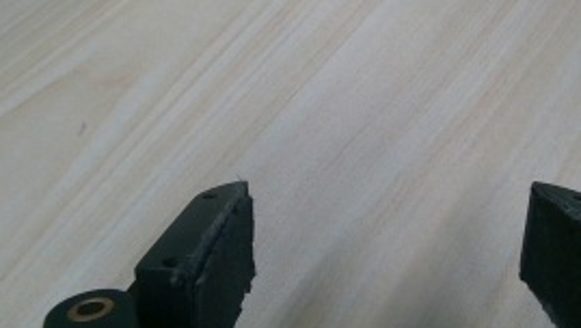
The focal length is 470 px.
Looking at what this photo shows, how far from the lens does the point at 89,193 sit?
5.88 inches

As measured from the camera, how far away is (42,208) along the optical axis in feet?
0.489

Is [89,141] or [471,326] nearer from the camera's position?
[471,326]

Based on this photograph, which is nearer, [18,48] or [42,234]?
[42,234]

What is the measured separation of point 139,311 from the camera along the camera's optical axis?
0.227 ft

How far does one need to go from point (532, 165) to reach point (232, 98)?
9.8 cm

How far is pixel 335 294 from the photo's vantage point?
12.6 centimetres

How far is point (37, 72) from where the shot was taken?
0.570 feet

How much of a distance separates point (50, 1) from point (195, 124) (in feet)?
0.270

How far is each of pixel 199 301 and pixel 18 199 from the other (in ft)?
0.352

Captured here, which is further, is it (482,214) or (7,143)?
(7,143)

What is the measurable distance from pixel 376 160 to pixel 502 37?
0.067m

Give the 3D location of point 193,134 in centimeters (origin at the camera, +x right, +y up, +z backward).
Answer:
(-3.0, 0.9, -15.5)

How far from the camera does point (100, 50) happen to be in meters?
0.175

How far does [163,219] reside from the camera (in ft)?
0.467

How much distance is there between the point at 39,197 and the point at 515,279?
14.2 cm

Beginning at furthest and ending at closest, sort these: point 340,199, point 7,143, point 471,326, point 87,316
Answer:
point 7,143
point 340,199
point 471,326
point 87,316

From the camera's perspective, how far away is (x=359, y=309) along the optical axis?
0.405 feet

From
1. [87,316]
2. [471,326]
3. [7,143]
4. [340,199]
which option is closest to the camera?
[87,316]

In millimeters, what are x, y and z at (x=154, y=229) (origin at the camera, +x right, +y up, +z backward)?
(-39, -19, -141)

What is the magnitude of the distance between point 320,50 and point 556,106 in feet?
0.266

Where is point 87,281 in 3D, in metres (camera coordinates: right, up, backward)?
(-0.056, -0.033, -0.136)

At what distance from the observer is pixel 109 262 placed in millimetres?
138
